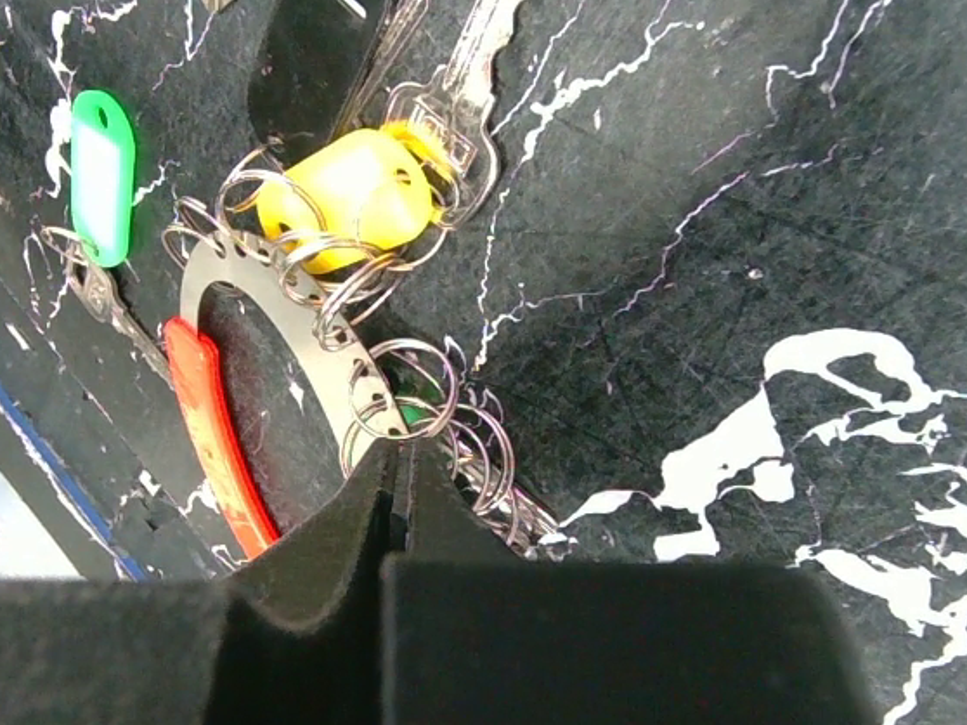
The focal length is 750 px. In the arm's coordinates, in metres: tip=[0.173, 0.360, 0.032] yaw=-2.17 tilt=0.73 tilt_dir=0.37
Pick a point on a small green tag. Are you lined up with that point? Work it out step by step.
Small green tag: at (104, 153)
Going straight down, the gripper lands at: (447, 418)
Error right in the picture ~ -0.101 m
Error up in the picture ~ 0.045 m
Picture right, in the arm's axes = (cos(yaw), sin(yaw)) = (cos(-2.17), sin(-2.17)) = (-0.564, -0.826)
Picture up, in the arm's axes = (-sin(yaw), cos(yaw)) = (0.826, -0.564)
Move = error right * picture right + error up * picture up = -0.101 * (-0.564, -0.826) + 0.045 * (0.826, -0.564) = (0.094, 0.058) m
Goal = tip + move = (0.173, 0.360) + (0.094, 0.058) = (0.267, 0.418) m
Distance to move = sqrt(0.094**2 + 0.058**2) = 0.110 m
Lined up (within 0.02 m)? 0.110 >= 0.02, so no
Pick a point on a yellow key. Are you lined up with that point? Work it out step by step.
Yellow key: at (364, 182)
Going straight down, the gripper lands at: (447, 418)
Error right in the picture ~ -0.013 m
Error up in the picture ~ 0.051 m
Picture right, in the arm's axes = (cos(yaw), sin(yaw)) = (cos(-2.17), sin(-2.17)) = (-0.564, -0.826)
Picture up, in the arm's axes = (-sin(yaw), cos(yaw)) = (0.826, -0.564)
Move = error right * picture right + error up * picture up = -0.013 * (-0.564, -0.826) + 0.051 * (0.826, -0.564) = (0.049, -0.018) m
Goal = tip + move = (0.173, 0.360) + (0.049, -0.018) = (0.222, 0.342) m
Distance to move = sqrt(0.049**2 + (-0.018)**2) = 0.052 m
Lined up (within 0.02 m)? 0.052 >= 0.02, so no
